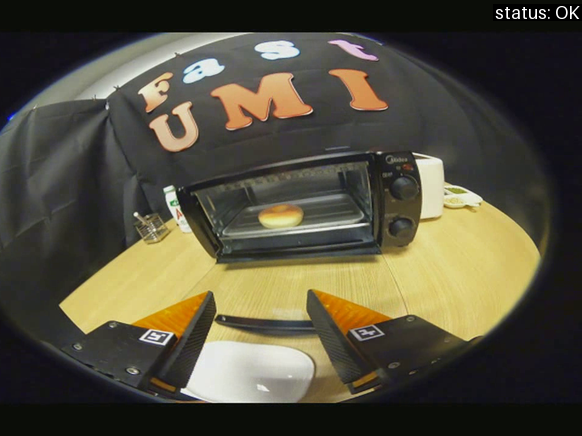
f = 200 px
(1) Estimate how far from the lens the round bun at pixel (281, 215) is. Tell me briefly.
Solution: Close to 34.1 centimetres.
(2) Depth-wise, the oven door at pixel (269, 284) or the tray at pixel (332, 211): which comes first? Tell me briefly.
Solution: The oven door, I think.
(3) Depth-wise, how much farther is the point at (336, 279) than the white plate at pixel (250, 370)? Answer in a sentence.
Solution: The gap is 13.8 centimetres.
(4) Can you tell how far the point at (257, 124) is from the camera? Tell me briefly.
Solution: Roughly 72.3 centimetres.
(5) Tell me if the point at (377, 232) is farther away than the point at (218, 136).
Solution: No.
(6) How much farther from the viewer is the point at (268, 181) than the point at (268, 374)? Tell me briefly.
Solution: Roughly 14.6 centimetres farther from the camera.
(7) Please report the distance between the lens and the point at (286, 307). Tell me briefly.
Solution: 24.6 centimetres from the camera.
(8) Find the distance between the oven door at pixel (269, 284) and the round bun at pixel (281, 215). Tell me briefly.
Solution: Roughly 13.5 centimetres in a straight line.
